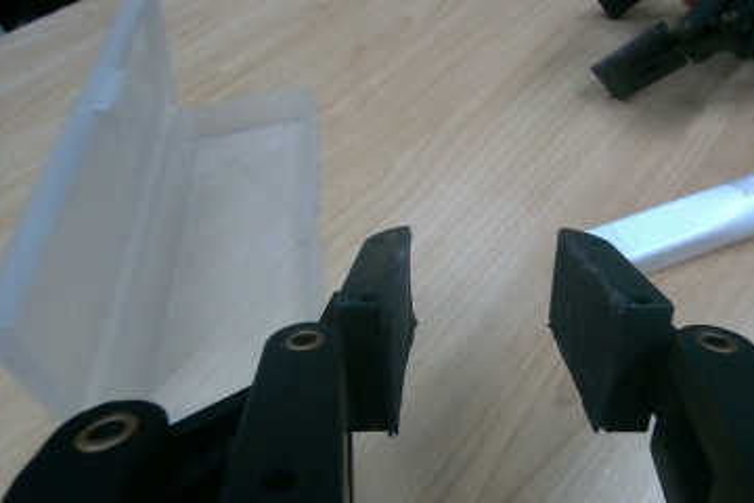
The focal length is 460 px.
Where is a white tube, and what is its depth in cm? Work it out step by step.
Location: (702, 219)
Edge pixels: (694, 194), (713, 247)
Span in pixels = √((713 - 694)² + (247 - 194)²) = 56 px
Actual span ≈ 2.2 cm
Distance from the camera = focal length · actual span / span in pixels = 460 · 2.2 / 56 = 18.1 cm
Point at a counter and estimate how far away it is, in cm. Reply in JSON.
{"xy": [501, 126], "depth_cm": 24.0}
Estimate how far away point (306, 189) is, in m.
0.225
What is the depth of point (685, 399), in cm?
6.6
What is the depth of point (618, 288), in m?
0.079
